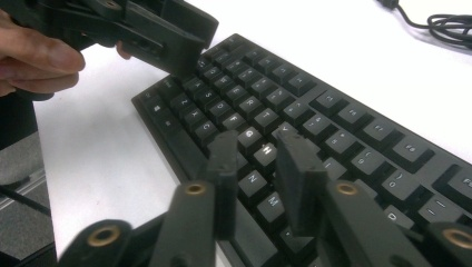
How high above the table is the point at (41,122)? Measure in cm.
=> 0.0
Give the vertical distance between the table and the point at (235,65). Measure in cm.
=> 2.2
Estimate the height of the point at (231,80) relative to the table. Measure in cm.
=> 2.2
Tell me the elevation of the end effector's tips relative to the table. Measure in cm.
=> 5.9
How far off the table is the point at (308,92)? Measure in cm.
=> 2.0
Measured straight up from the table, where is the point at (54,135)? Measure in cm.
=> 0.0
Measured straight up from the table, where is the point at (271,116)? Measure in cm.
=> 2.2
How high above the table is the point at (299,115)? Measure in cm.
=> 2.3
